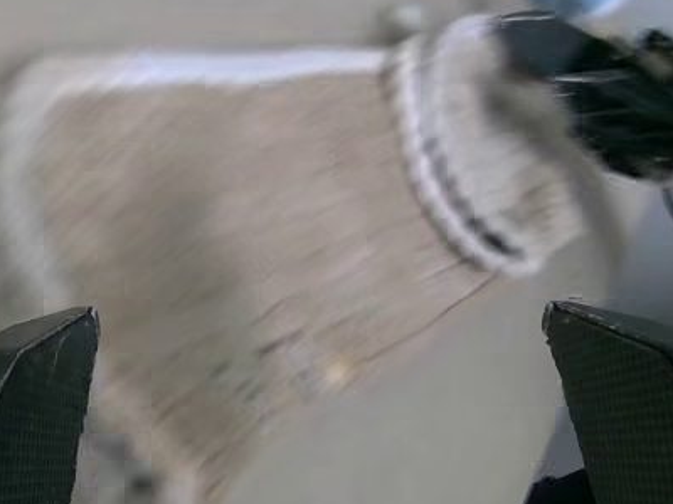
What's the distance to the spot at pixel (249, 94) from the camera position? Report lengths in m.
I'd say 0.21 m.
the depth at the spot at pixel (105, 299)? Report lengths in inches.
The camera is 6 in from the spot at pixel (105, 299).
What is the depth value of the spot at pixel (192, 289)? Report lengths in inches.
6 in from the camera.
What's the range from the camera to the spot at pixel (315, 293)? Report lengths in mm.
I'd estimate 206 mm.
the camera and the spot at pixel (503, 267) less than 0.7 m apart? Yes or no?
Yes.
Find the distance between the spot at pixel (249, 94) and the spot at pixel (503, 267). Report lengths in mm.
My estimate is 150 mm.
